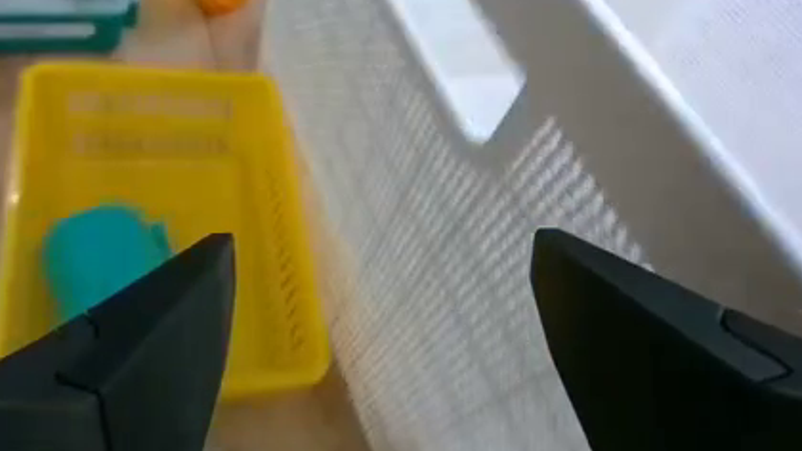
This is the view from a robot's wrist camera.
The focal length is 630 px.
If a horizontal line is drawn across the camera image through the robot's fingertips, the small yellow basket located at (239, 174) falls above it.
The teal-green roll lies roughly 17 cm from the fingertips.
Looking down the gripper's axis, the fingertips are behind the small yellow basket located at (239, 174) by 21 cm.
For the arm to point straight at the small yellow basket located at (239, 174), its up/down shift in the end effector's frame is 6 cm down.
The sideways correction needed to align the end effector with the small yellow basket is 6 cm left.
